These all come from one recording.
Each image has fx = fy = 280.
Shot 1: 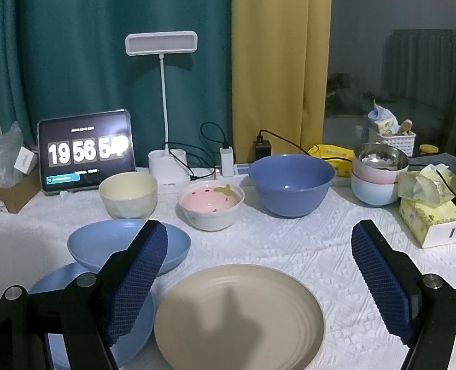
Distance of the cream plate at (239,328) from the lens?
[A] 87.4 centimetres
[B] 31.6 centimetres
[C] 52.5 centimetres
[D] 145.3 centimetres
[B] 31.6 centimetres
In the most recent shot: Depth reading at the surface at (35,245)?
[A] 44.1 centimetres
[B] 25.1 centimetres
[A] 44.1 centimetres
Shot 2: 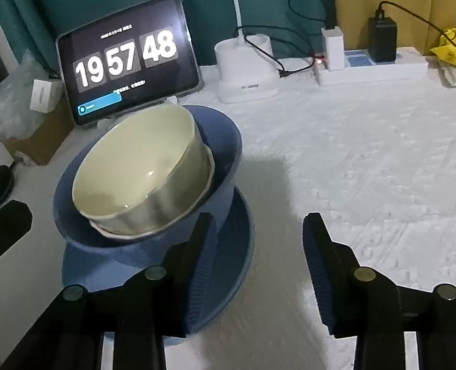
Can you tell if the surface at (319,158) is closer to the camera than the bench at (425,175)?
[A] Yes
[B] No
[B] No
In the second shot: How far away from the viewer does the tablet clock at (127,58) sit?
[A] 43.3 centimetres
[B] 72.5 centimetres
[A] 43.3 centimetres
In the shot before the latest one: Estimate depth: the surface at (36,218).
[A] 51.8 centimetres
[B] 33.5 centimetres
[A] 51.8 centimetres
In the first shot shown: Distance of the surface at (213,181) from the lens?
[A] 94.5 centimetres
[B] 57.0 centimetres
[B] 57.0 centimetres
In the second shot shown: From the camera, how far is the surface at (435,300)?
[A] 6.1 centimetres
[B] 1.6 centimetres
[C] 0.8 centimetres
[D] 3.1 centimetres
[A] 6.1 centimetres
